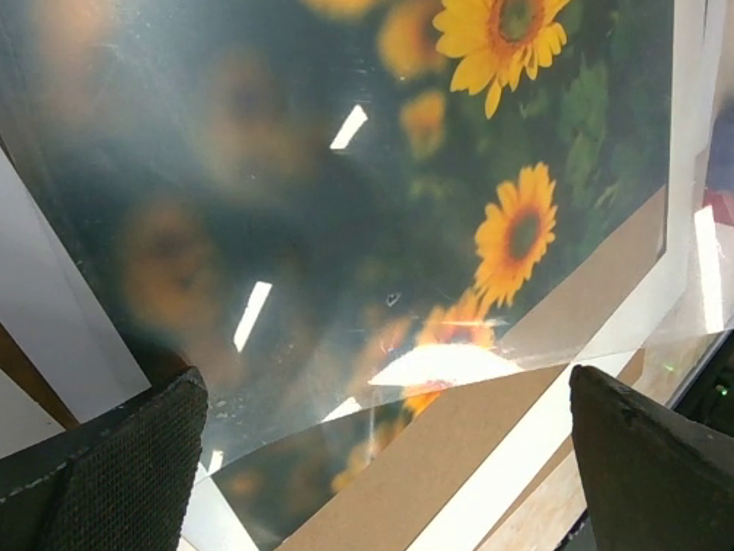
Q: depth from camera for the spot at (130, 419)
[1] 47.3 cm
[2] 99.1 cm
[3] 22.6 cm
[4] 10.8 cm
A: [4]
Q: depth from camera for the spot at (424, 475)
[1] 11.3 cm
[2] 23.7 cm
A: [2]
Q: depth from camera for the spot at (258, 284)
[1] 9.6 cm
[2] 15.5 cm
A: [2]
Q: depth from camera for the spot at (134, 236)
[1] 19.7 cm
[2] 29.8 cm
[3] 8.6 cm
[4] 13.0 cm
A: [4]
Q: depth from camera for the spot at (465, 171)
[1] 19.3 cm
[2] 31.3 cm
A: [1]
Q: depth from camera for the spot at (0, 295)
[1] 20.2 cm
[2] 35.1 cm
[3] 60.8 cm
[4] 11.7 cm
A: [4]
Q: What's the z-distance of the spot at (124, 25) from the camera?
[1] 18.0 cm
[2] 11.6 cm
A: [2]
